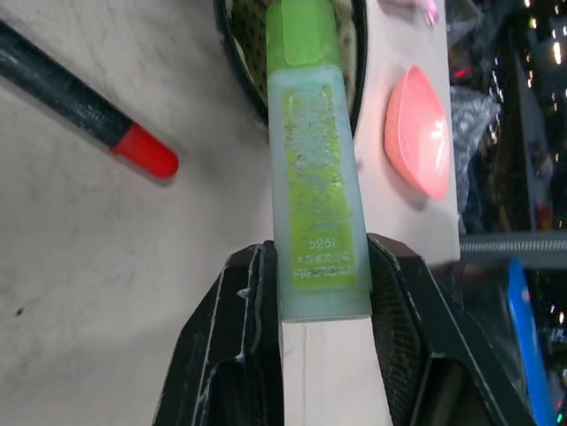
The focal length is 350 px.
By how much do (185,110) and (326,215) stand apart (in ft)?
0.458

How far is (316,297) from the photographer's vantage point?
8.6cm

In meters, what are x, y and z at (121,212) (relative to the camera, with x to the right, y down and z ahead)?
(-0.077, -0.001, 0.168)

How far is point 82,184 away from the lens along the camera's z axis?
156 millimetres

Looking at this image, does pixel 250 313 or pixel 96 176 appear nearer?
pixel 250 313

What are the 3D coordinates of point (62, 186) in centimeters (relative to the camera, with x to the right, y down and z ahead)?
(-9.5, -1.2, 15.0)

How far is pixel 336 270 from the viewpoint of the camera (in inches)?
3.40

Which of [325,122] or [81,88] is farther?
[81,88]

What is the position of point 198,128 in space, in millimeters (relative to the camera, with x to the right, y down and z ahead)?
(-48, -50, 205)

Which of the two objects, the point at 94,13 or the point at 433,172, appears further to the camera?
the point at 433,172

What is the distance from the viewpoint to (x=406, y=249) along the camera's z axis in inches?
3.37

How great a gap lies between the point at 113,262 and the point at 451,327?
14.7cm

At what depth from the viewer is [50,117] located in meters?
0.150

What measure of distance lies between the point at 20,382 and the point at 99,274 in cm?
4.8

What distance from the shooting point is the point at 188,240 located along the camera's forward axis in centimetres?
19.3

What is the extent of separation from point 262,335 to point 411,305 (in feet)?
0.092

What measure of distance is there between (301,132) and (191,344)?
6.7 centimetres

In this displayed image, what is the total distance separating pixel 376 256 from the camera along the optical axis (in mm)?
85

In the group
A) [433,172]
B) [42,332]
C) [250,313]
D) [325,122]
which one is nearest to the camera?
[250,313]

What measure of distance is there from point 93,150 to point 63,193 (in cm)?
2.5

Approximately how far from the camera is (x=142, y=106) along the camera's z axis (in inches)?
7.12

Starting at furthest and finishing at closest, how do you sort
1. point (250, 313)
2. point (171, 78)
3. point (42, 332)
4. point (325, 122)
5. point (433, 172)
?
point (433, 172), point (171, 78), point (42, 332), point (325, 122), point (250, 313)

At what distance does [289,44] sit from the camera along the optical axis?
0.115m
